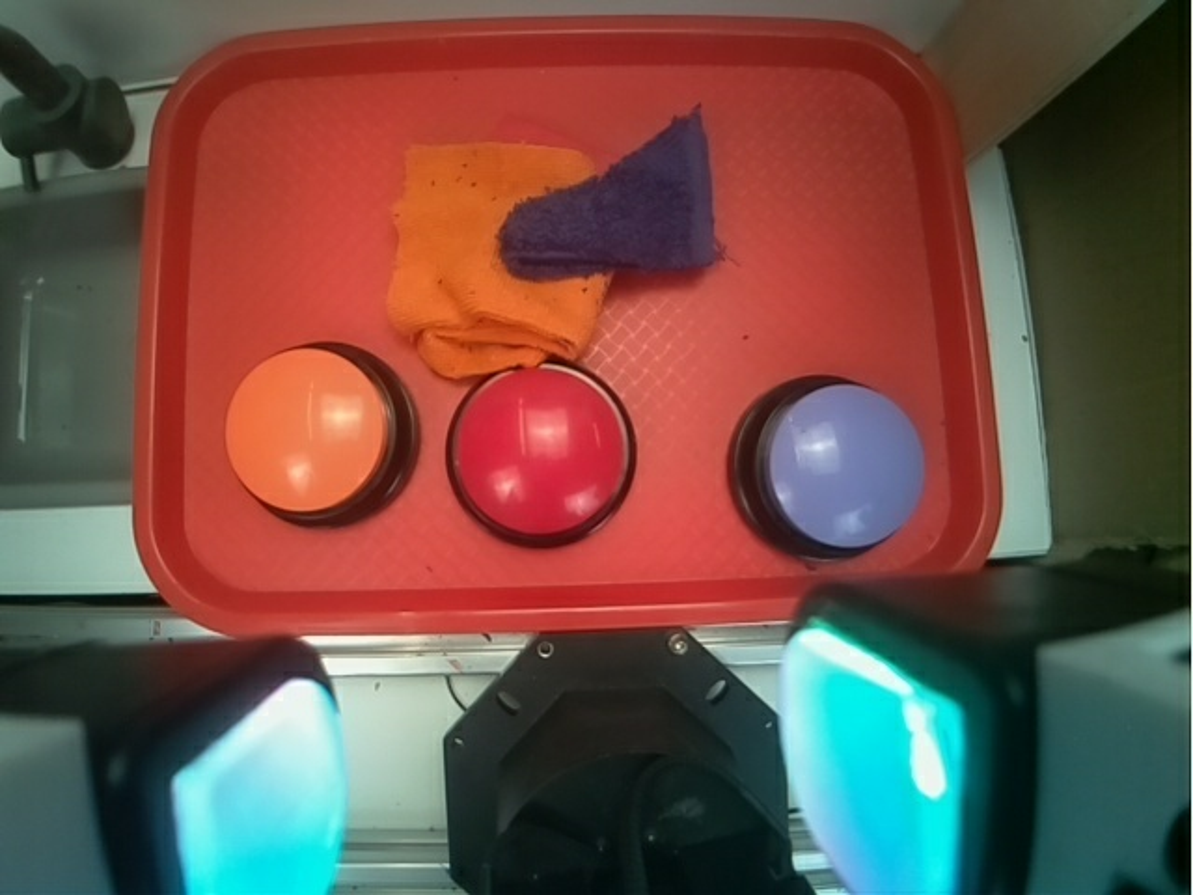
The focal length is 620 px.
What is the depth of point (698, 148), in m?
0.290
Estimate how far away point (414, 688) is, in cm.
30.2
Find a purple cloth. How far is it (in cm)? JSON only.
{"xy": [623, 213], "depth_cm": 28.4}
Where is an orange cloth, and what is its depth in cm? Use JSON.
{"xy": [470, 275], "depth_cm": 28.9}
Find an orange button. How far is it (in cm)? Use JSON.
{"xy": [310, 431], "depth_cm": 27.8}
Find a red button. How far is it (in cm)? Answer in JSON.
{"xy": [537, 455], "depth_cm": 28.0}
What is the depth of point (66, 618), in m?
0.303
